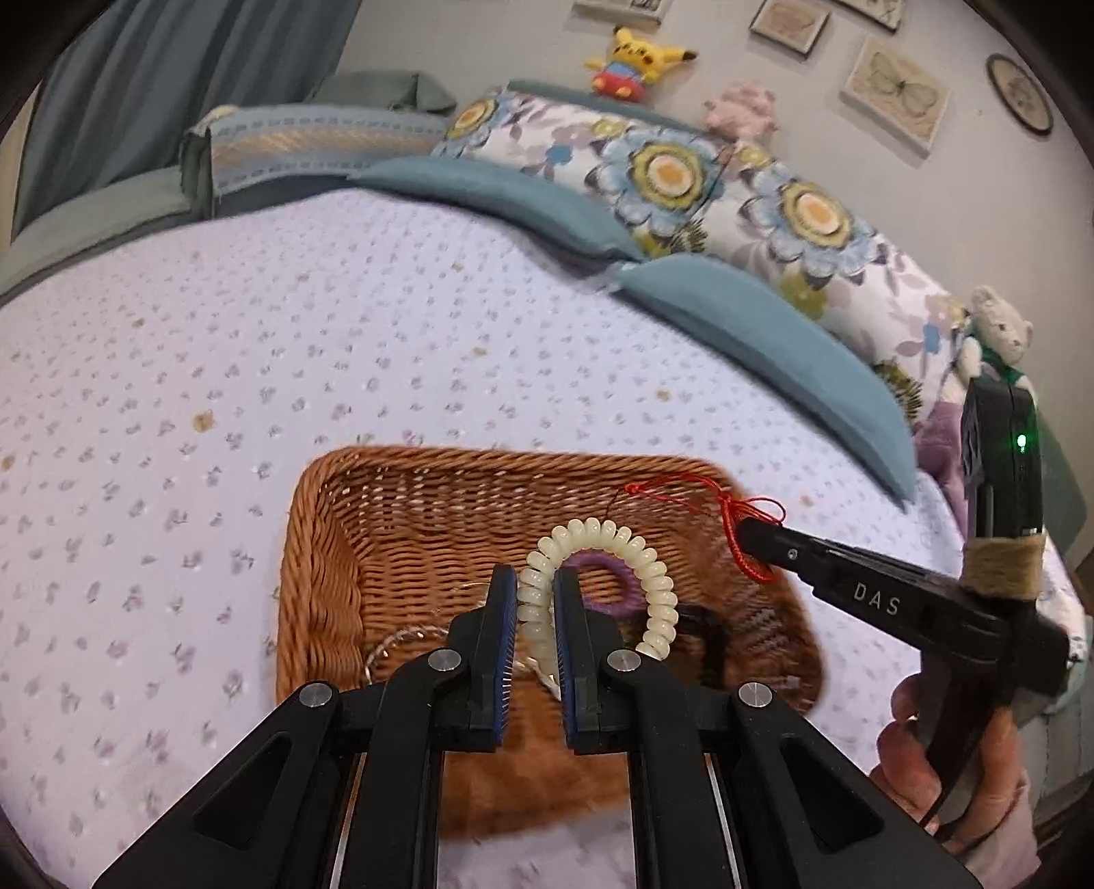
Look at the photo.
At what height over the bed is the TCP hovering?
around 11.6 centimeters
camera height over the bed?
around 22.8 centimeters
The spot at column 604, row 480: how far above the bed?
around 5.2 centimeters
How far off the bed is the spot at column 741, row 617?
around 2.7 centimeters
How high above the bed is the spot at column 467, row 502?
around 3.4 centimeters
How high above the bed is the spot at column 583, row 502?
around 3.7 centimeters
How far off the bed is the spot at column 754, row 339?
around 7.0 centimeters
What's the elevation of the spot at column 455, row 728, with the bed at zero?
around 14.6 centimeters
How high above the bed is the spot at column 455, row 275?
around 0.0 centimeters
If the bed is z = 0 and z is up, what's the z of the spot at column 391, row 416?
around 0.0 centimeters
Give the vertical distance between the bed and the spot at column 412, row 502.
around 3.3 centimeters
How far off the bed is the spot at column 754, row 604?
around 3.9 centimeters
